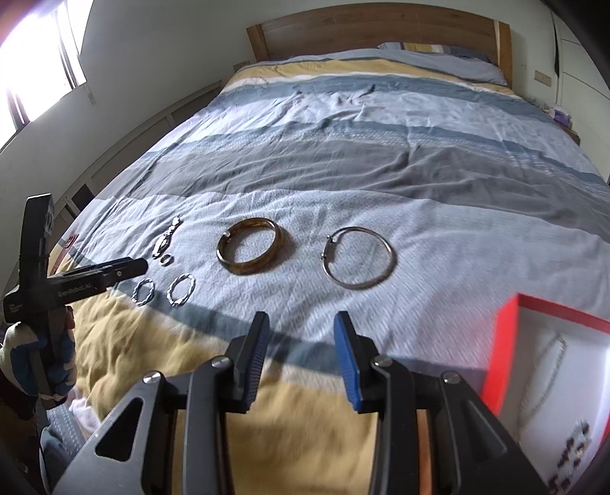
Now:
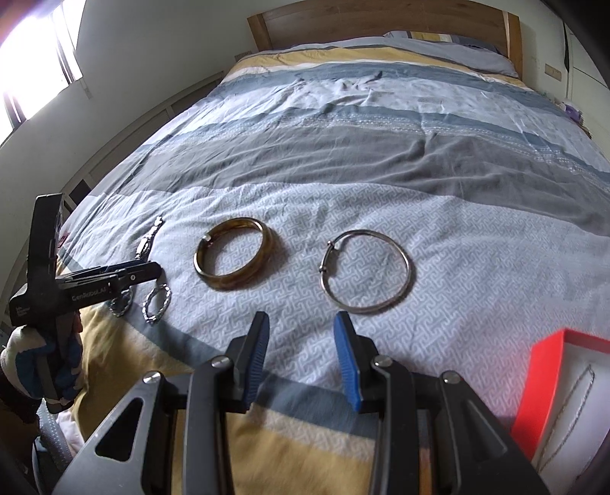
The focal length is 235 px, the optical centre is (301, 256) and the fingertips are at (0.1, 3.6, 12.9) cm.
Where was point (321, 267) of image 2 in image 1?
[322, 255]
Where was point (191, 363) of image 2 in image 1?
[217, 334]
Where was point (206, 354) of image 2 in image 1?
[231, 325]
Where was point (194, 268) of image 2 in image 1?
[217, 258]
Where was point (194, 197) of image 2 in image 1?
[209, 201]
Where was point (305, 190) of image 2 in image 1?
[308, 196]
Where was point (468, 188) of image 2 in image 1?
[443, 192]
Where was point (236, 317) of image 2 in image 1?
[256, 294]
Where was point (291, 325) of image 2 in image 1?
[301, 298]
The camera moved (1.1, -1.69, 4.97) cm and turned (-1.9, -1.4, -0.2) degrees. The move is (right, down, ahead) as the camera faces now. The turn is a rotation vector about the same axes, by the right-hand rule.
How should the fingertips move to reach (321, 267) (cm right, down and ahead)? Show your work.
Match in image 1: (322, 255)
Lens distortion: small
Without the rotation = (322, 255) rotated by (1.9, 1.4, 0.2) degrees = (328, 247)
Disparity in y = 247 − 267 = -20 px
Pixels from centre = 247 − 256 = -9 px
Depth = (focal length × move down − pixels from centre × move ahead) / disparity = (235 × (-1.69) − (-9) × 4.97) / (-20) = (-397.15 − (-44.73)) / (-20) = -352.42 / (-20) = 17.6 cm
Right of the camera = (x − centre x) × depth / focal length = (321 − 301) × 17.6 / 235 = 1.5 cm
Down from the camera = (y − centre y) × depth / focal length = (267 − 256) × 17.6 / 235 = 0.8 cm
Offset = (right, down, depth) − fingertips = (1.5, 0.8, 17.6) − (0.1, 3.6, 12.9) = (1.4, -2.8, 4.7) cm
Would closing now pinch that exact spot? no
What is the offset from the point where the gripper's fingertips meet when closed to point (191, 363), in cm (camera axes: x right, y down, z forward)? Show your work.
Match in image 1: (217, 334)
Lens distortion: too large to triangulate
Depth ≈ 14.9 cm
Right of the camera ≈ -8.2 cm
Down from the camera ≈ 8.0 cm
Offset = (right, down, depth) − fingertips = (-8.2, 8.0, 14.9) − (0.1, 3.6, 12.9) = (-8.3, 4.4, 2.0) cm
Would closing now pinch that exact spot? no
